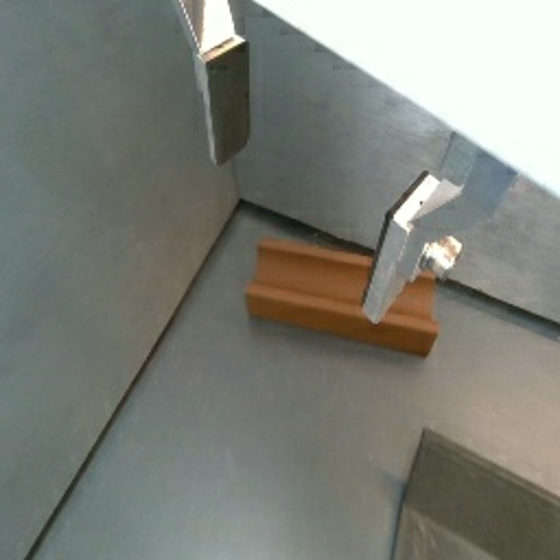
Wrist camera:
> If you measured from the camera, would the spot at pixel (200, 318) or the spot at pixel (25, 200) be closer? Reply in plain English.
Pretty sure it's the spot at pixel (25, 200).
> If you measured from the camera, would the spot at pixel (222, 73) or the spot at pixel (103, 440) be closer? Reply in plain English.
Pretty sure it's the spot at pixel (222, 73).
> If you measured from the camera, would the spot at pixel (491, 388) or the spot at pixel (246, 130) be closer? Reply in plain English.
Pretty sure it's the spot at pixel (246, 130).
